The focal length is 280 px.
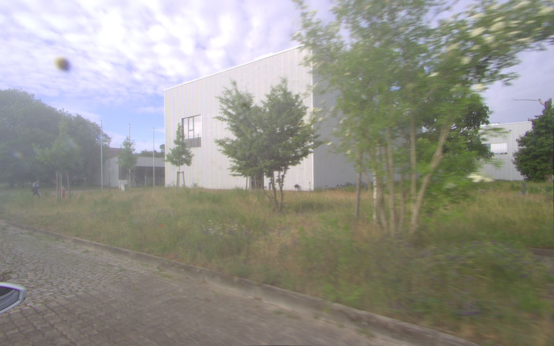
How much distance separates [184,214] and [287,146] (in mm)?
3603

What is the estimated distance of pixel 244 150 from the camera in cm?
903

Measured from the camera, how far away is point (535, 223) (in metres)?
6.42

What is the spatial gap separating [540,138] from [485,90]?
174ft

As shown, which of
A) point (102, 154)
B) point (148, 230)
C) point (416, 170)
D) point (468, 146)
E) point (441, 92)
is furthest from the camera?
point (102, 154)

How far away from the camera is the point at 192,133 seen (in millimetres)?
40666

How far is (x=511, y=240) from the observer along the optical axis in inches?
218

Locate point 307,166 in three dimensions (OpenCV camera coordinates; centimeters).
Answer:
(300, -110, 2848)

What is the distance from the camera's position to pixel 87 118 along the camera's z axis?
56.9 m

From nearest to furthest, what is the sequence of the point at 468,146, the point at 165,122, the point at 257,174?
the point at 468,146
the point at 257,174
the point at 165,122

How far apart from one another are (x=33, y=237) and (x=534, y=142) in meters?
56.8

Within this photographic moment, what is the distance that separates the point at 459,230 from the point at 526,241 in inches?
68.2

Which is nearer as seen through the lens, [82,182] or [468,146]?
[468,146]

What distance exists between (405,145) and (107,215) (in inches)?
327

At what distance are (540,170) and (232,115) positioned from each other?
170 feet

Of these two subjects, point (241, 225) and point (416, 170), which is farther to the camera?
point (241, 225)

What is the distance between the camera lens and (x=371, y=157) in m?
4.94

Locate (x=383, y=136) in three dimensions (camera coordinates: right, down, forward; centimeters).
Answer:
(175, -67, 467)

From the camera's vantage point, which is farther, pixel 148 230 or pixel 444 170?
pixel 148 230

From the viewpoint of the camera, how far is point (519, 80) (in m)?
2.97

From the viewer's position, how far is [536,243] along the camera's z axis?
5405 mm

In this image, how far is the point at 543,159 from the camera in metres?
41.7

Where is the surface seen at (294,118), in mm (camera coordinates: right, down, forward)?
(531, -1756, 8661)
